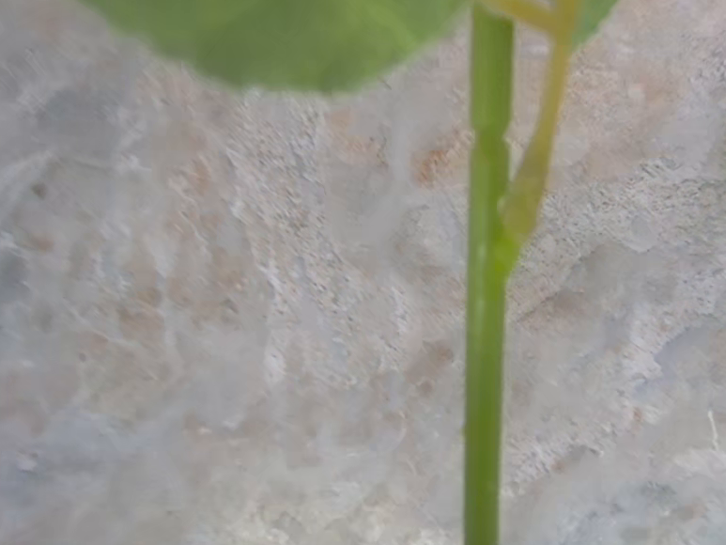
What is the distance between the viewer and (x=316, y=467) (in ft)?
0.692

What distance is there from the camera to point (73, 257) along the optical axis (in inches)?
9.21

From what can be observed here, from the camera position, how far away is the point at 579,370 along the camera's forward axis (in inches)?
7.59

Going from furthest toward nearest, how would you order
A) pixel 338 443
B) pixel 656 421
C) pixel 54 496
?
pixel 54 496
pixel 338 443
pixel 656 421

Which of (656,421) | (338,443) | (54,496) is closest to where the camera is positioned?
(656,421)

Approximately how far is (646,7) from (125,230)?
0.188 meters

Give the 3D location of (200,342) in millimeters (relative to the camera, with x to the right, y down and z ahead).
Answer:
(-51, 21, 222)

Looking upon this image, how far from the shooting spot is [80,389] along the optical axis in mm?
231

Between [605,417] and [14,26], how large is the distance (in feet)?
0.780

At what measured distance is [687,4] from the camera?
0.623ft

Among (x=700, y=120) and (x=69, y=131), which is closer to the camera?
(x=700, y=120)

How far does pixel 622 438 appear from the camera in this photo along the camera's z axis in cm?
18.9

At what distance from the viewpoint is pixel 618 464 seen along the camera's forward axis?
188mm

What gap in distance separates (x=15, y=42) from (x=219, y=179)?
8.8cm

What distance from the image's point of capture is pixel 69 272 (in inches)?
9.21

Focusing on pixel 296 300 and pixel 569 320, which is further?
pixel 296 300

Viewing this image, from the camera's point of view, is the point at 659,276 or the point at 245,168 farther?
the point at 245,168

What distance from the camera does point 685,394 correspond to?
0.185 meters

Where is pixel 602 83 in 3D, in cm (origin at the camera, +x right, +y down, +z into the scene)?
(7.9, -5.9, 19.5)

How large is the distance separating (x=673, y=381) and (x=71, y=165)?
0.692ft

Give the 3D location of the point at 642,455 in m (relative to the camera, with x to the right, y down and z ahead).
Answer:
(0.087, 0.053, 0.187)

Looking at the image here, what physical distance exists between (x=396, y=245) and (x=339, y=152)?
35 mm

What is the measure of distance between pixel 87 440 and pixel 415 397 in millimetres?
107
